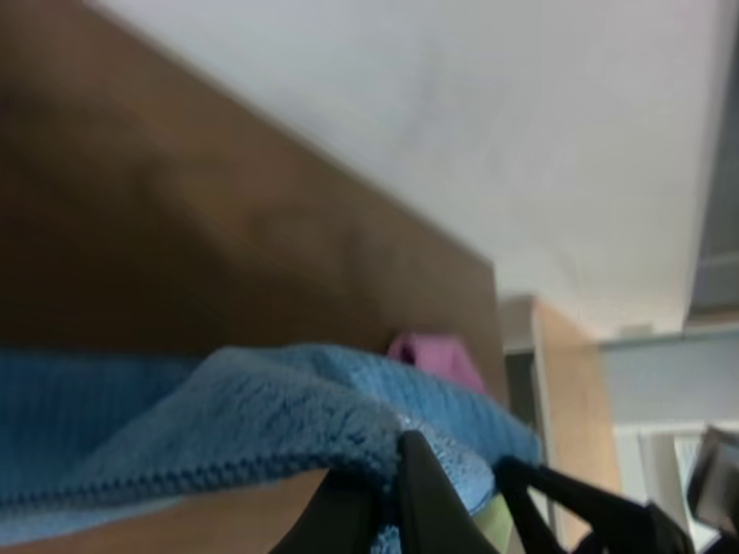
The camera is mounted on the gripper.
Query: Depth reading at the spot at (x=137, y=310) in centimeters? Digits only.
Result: 30.2
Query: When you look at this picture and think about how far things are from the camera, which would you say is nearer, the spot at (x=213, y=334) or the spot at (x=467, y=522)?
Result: spot at (x=467, y=522)
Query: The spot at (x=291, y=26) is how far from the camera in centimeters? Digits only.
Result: 36.4
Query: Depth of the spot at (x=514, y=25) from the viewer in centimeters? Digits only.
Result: 38.2
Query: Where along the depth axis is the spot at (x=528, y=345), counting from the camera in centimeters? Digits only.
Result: 123.6
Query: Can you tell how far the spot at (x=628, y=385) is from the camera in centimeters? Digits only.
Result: 229.4
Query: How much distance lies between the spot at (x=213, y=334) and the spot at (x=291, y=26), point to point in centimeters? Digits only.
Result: 22.9
